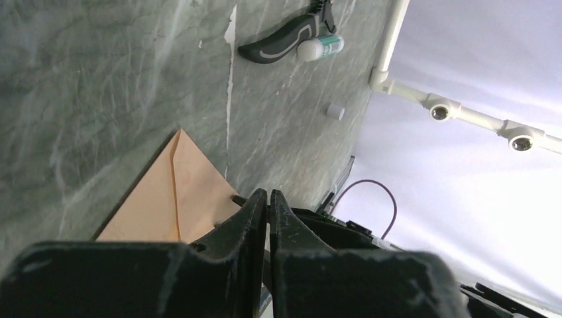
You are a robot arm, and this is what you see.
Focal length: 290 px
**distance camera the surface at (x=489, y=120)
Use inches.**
21.5

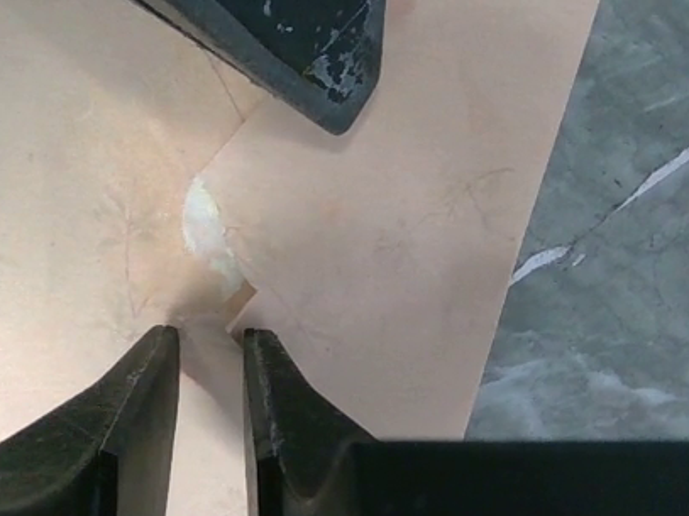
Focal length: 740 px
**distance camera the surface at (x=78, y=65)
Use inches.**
5.0

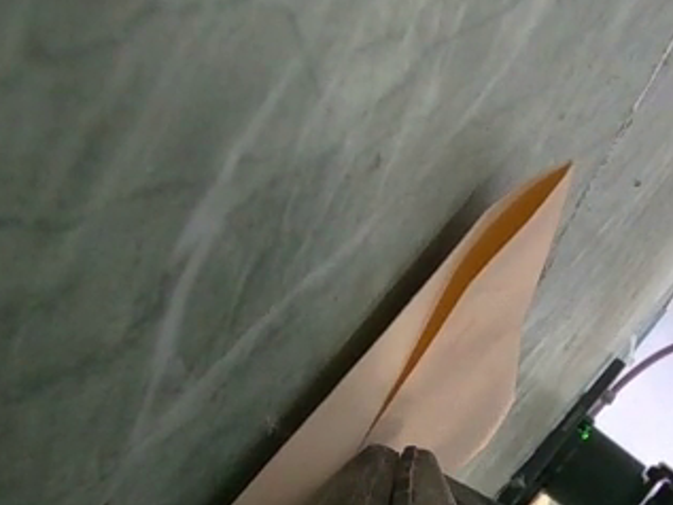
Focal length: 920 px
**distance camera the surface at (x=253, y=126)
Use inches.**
2.3

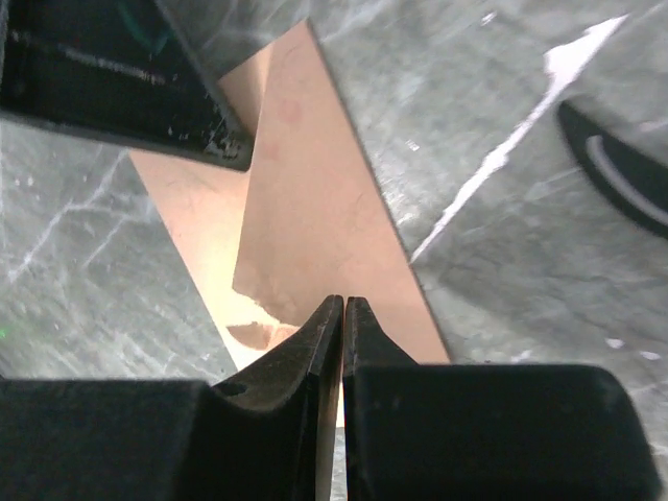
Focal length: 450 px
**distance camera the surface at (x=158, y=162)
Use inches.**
8.4

